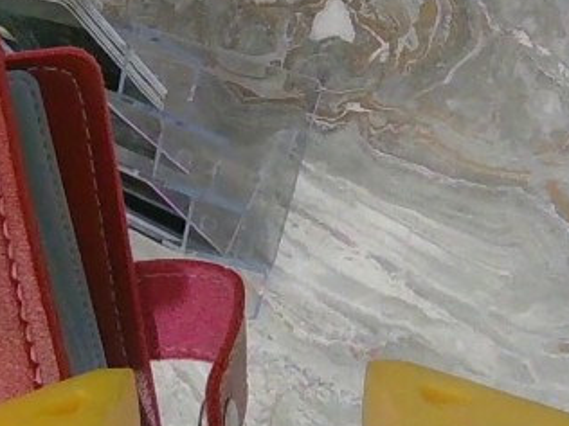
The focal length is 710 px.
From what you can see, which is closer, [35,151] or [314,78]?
[35,151]

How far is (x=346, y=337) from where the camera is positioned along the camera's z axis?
0.884 ft

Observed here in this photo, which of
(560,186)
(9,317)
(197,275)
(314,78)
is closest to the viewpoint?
(9,317)

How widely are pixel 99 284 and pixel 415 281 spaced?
15.8 centimetres

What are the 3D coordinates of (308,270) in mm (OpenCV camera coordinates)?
(9, 22, 281)

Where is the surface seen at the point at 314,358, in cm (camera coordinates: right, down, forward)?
(1.1, 5.5, 27.8)

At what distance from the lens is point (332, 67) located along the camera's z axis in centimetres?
27.6

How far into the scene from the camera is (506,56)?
0.234m

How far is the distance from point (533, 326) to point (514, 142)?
5.8 centimetres

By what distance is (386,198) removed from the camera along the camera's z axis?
0.260 m

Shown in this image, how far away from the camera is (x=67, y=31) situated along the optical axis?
0.215m

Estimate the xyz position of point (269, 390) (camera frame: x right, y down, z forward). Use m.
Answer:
(-0.007, 0.071, 0.291)

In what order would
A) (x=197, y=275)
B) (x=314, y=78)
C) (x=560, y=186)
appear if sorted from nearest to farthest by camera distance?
1. (x=197, y=275)
2. (x=560, y=186)
3. (x=314, y=78)

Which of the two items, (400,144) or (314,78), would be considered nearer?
(400,144)

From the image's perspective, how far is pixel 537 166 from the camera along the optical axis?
22.7 cm

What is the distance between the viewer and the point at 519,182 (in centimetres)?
23.1

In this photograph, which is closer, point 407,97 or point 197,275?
point 197,275

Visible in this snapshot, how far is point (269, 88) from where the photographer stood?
0.296 metres

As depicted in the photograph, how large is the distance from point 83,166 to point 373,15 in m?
0.184

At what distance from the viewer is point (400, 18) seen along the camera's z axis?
10.16 inches

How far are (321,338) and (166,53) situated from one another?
0.156m

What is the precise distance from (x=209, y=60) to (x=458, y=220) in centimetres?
14.0
